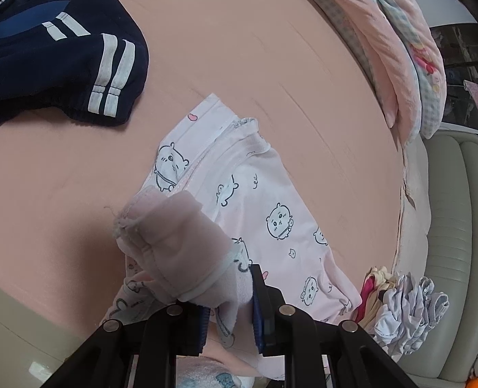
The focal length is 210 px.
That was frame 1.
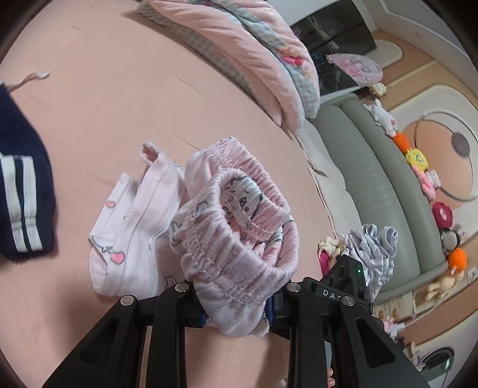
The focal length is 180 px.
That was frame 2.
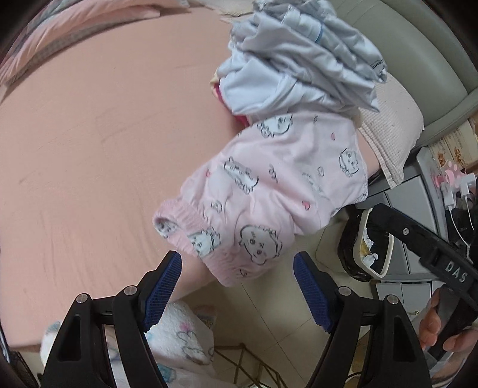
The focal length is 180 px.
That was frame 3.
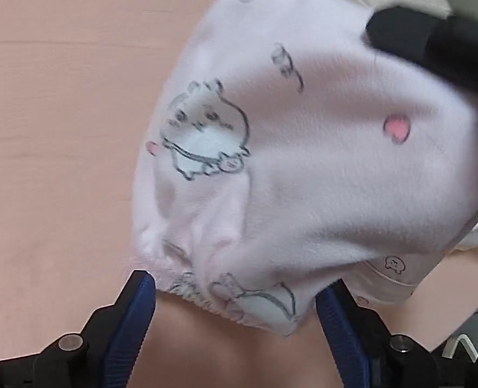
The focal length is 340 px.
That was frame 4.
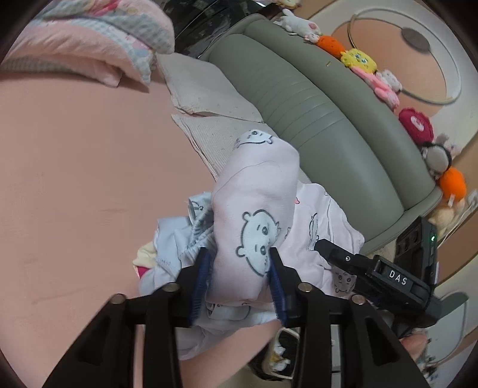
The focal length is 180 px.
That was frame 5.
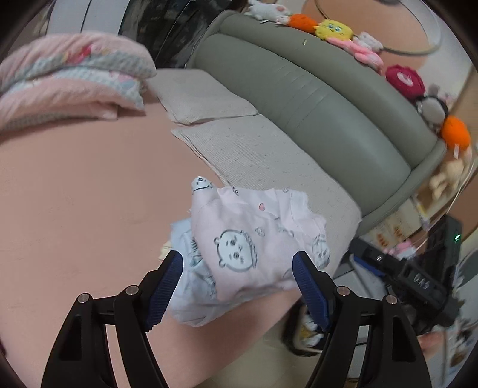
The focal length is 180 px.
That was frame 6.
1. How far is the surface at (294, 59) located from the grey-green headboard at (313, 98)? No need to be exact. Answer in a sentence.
The surface at (294, 59) and the grey-green headboard at (313, 98) are 0.24 meters apart.
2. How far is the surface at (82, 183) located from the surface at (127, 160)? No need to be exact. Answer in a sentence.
The 3D distance between the surface at (82, 183) and the surface at (127, 160) comes to 0.14 meters.
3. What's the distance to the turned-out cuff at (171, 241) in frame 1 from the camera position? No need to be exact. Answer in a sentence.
Looking through the camera, the turned-out cuff at (171, 241) in frame 1 is about 0.08 meters away.
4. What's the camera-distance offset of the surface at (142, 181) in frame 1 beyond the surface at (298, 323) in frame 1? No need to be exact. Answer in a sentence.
Seen from the camera, the surface at (142, 181) in frame 1 lies further off than the surface at (298, 323) in frame 1 by about 0.07 meters.
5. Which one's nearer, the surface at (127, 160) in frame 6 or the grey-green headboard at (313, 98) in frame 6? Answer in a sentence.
Measured from the camera, the closer of the surface at (127, 160) in frame 6 and the grey-green headboard at (313, 98) in frame 6 is the surface at (127, 160) in frame 6.
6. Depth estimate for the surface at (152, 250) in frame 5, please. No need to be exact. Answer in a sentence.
Looking through the camera, the surface at (152, 250) in frame 5 is about 0.23 meters away.
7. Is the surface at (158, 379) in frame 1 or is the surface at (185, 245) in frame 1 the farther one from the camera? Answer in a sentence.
Of the surface at (158, 379) in frame 1 and the surface at (185, 245) in frame 1, the camera is farther from the surface at (185, 245) in frame 1.
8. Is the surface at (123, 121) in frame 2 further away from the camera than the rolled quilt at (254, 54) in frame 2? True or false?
False.
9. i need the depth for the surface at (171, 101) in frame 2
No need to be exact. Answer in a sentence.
The surface at (171, 101) in frame 2 sits 0.27 meters from the camera.
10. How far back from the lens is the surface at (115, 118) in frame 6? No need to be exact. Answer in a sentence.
Measured from the camera, the surface at (115, 118) in frame 6 is 0.48 meters away.
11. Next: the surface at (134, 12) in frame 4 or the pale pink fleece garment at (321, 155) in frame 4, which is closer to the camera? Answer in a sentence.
Of the surface at (134, 12) in frame 4 and the pale pink fleece garment at (321, 155) in frame 4, the one in front from the camera's view is the pale pink fleece garment at (321, 155) in frame 4.
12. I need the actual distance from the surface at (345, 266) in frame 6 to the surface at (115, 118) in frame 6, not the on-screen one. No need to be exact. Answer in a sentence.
distance from the surface at (345, 266) in frame 6 to the surface at (115, 118) in frame 6 is roughly 0.95 meters
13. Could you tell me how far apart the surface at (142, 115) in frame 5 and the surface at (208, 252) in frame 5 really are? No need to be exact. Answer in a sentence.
Taking depth into account, the surface at (142, 115) in frame 5 and the surface at (208, 252) in frame 5 are 0.46 meters apart.
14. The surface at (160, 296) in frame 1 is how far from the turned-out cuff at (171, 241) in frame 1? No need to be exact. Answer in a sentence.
The distance separating the turned-out cuff at (171, 241) in frame 1 and the surface at (160, 296) in frame 1 is roughly 0.03 meters.
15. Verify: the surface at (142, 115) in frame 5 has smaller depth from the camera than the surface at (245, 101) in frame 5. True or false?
True.
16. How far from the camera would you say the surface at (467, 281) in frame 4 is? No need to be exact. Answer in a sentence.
The picture puts the surface at (467, 281) in frame 4 at a depth of 0.32 meters.
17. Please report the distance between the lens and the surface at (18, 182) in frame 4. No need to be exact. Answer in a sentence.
From where the picture was taken, the surface at (18, 182) in frame 4 is about 0.17 meters away.
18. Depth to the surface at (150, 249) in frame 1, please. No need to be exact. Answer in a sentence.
By my estimate, the surface at (150, 249) in frame 1 is 0.08 meters from the camera.
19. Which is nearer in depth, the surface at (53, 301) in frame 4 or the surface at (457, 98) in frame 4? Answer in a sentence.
Of the surface at (53, 301) in frame 4 and the surface at (457, 98) in frame 4, the camera is closer to the surface at (457, 98) in frame 4.
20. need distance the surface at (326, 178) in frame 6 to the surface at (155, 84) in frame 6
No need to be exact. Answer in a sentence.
The actual distance between the surface at (326, 178) in frame 6 and the surface at (155, 84) in frame 6 is close to 0.86 meters.
